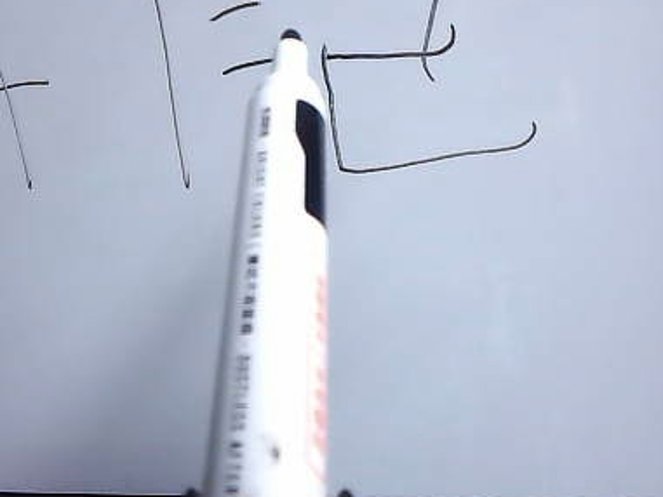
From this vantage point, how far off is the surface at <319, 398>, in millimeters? Roughly 104 millimeters.
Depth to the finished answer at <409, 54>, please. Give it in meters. Its depth is about 0.380 meters.
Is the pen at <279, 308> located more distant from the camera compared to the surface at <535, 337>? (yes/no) No
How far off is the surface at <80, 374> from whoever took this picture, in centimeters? It's about 52.5 centimeters away.
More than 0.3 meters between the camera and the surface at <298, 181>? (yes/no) No
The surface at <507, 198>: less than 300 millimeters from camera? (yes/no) No
